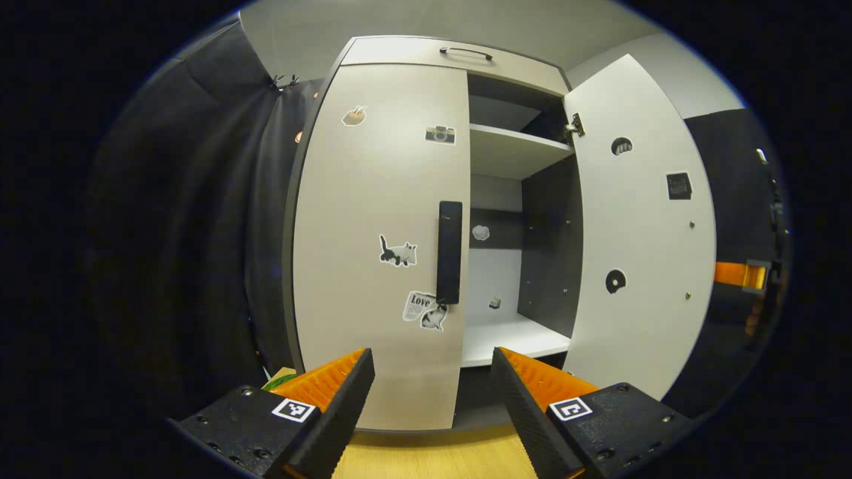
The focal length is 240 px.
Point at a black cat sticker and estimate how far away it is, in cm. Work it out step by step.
Location: (398, 255)
Opposite edges: (381, 248), (416, 258)
Apparent size = sqrt((416 - 381)^2 + (258 - 248)^2) = 36 px
Actual size ≈ 4.8 cm
Depth = focal length * actual size / apparent size = 240 * 4.8 / 36 = 32.0 cm
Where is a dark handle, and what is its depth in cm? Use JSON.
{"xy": [451, 208], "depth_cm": 28.3}
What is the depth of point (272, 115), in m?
0.645
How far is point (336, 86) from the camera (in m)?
0.296
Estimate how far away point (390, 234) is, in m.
0.309
